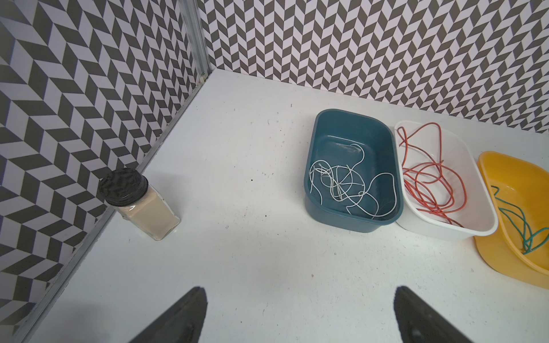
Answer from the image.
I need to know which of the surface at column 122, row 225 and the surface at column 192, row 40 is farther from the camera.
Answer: Looks like the surface at column 192, row 40.
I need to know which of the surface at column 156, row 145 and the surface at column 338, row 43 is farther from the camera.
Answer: Looks like the surface at column 338, row 43.
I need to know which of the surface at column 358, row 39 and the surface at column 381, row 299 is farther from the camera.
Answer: Looks like the surface at column 358, row 39.
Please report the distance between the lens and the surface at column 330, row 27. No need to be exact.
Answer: Approximately 51 cm.
